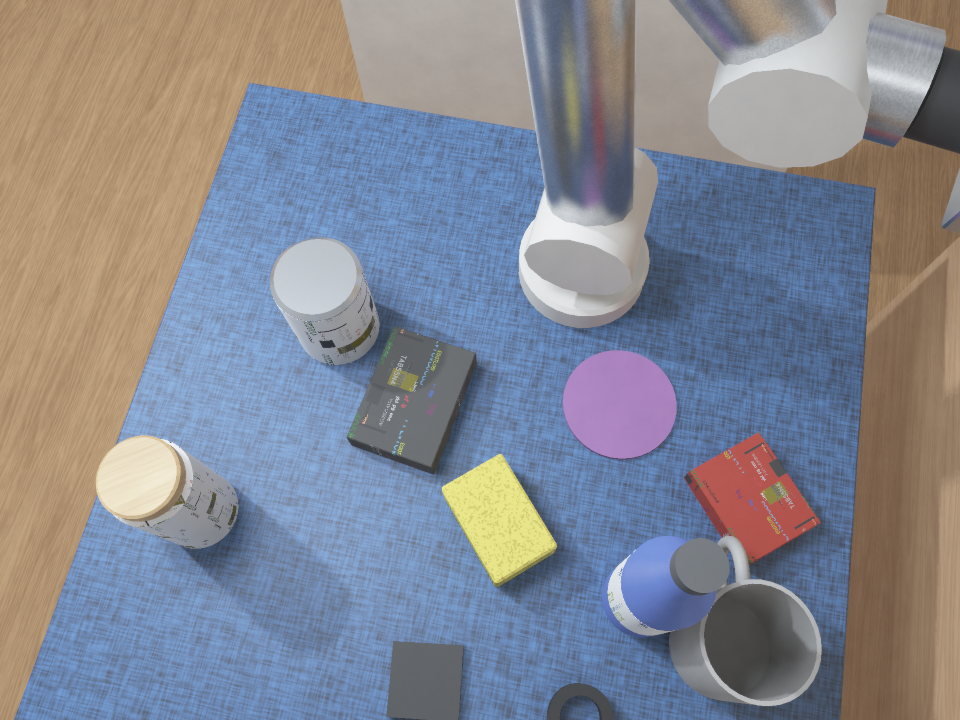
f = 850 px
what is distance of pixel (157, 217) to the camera approx. 1653 mm
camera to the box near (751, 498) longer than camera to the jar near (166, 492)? yes
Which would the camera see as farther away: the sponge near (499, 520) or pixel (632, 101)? the sponge near (499, 520)
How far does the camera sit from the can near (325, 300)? approx. 668 mm
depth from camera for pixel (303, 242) approx. 686 mm
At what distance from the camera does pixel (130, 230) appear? approx. 1645 mm
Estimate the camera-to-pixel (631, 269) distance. approx. 666 mm
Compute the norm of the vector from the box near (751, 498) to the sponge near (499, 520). approx. 205 mm
